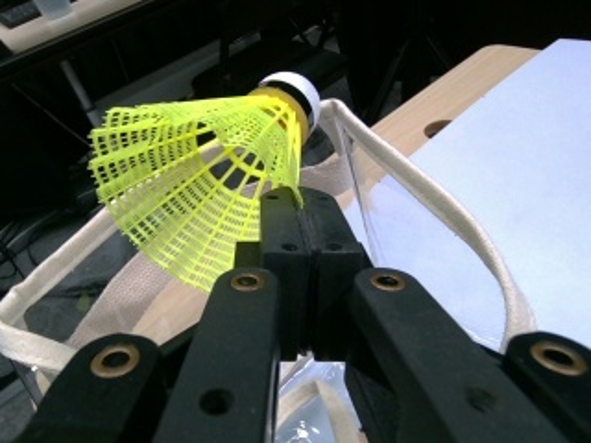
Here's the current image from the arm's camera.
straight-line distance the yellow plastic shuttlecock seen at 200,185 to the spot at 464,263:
27 cm
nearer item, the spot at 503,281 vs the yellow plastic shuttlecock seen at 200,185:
The spot at 503,281
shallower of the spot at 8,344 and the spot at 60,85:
The spot at 8,344
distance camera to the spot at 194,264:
16 cm
